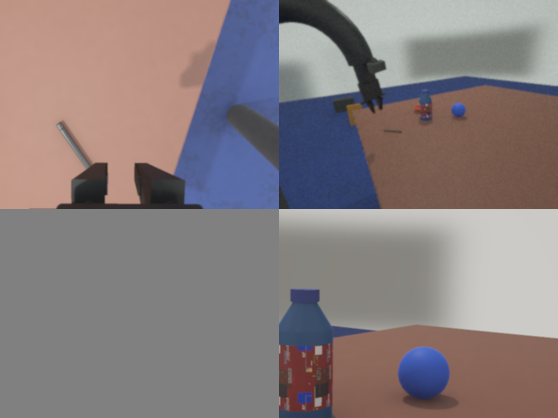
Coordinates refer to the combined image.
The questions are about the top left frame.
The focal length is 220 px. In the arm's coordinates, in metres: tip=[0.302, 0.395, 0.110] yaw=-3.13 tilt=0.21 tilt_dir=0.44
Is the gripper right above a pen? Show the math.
Pen: pixel (73, 145)
Going straight down, the gripper lands at: (133, 115)
Error right in the image ≈ -0.072 m
Error up in the image ≈ -0.040 m
Image right, in the arm's axes = (cos(yaw), sin(yaw)) = (cos(-3.13), sin(-3.13)) = (-1.000, -0.012)
Image up, in the arm's axes = (-sin(yaw), cos(yaw)) = (0.012, -1.000)
Move = error right × image right + error up × image up = -0.072 × (-1.000, -0.012) + (-0.040) × (0.012, -1.000) = (0.072, 0.041) m
Goal = tip + move = (0.302, 0.395) + (0.072, 0.041) = (0.374, 0.436) m
Distance to move = √(0.072² + 0.041²) = 0.083 m
Lined up (within 0.02 m)? 0.083 ≥ 0.02, so no
